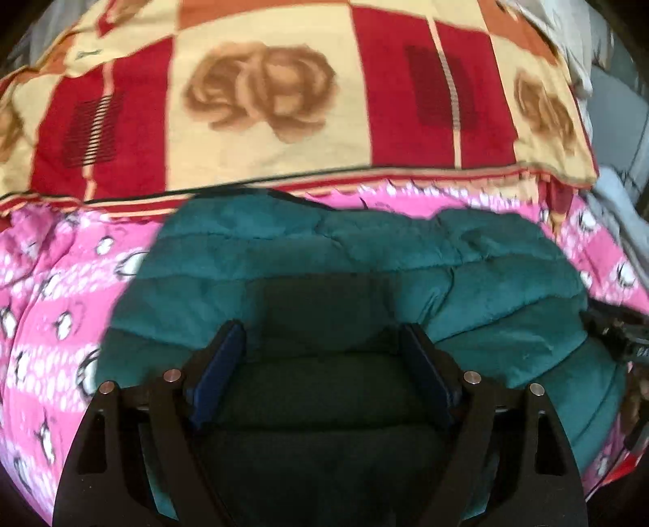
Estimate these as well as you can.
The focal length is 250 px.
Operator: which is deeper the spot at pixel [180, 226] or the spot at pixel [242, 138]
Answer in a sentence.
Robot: Of the spot at pixel [180, 226] and the spot at pixel [242, 138], the one sitting further away is the spot at pixel [242, 138].
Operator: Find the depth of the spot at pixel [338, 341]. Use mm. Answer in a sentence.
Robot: The camera sees the spot at pixel [338, 341] at a depth of 112 mm.
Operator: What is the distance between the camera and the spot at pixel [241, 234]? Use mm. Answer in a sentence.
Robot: The distance from the camera to the spot at pixel [241, 234] is 168 mm.
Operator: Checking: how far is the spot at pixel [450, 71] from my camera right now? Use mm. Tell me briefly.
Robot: The spot at pixel [450, 71] sits 259 mm from the camera.
